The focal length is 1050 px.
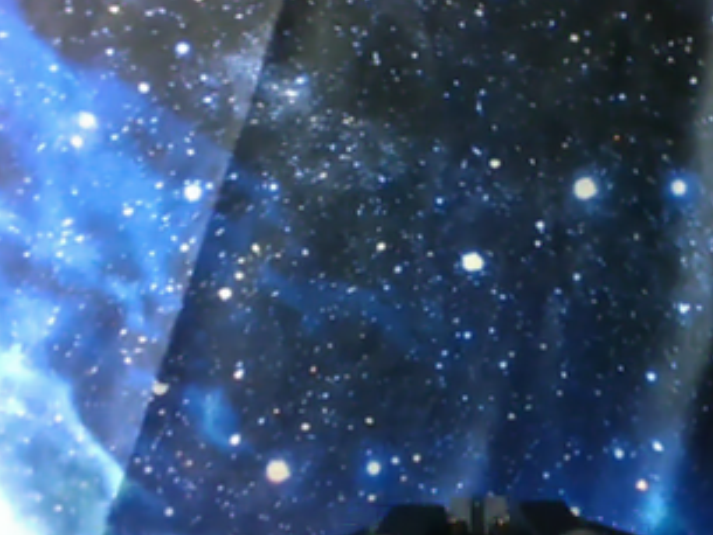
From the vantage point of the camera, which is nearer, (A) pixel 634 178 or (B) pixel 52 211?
(A) pixel 634 178

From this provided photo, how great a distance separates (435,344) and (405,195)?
0.062 m

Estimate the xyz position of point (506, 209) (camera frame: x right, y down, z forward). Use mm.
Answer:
(60, -23, 421)

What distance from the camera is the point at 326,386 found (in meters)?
0.430

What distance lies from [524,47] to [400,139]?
63 mm

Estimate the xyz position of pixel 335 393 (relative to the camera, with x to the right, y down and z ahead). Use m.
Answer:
(-0.008, 0.050, 0.430)

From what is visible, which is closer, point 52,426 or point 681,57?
point 681,57

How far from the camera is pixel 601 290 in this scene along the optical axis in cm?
41.7

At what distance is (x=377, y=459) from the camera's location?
0.427 meters

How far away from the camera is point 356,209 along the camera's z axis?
0.428 meters

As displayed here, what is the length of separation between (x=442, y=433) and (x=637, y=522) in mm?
85

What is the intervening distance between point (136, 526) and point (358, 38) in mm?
213

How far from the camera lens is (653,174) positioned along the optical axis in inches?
16.30

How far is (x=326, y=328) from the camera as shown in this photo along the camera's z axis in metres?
0.430

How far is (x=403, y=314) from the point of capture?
42.6cm

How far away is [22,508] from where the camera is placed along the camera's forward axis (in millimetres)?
443

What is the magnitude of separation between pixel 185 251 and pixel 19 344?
75 mm

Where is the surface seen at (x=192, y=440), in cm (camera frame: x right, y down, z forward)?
(-6.4, 6.9, 43.7)

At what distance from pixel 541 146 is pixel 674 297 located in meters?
0.082

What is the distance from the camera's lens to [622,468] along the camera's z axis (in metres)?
0.415
